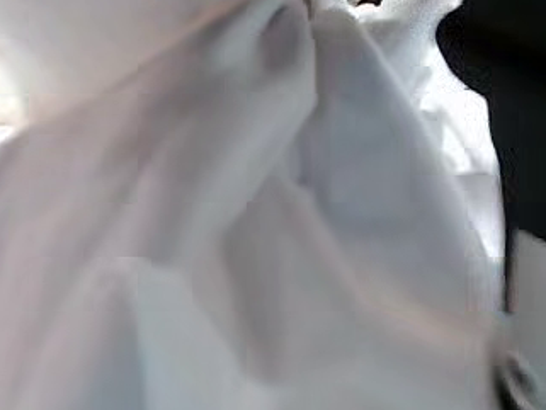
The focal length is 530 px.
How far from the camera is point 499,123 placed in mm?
61

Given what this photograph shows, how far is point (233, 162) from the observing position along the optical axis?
10.3 cm

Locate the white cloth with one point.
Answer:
(128, 327)

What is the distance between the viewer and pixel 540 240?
66mm

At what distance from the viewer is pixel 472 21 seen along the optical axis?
0.059m

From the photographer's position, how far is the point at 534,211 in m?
0.065

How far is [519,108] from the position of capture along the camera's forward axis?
2.26 inches

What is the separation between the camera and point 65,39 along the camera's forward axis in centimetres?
9.8
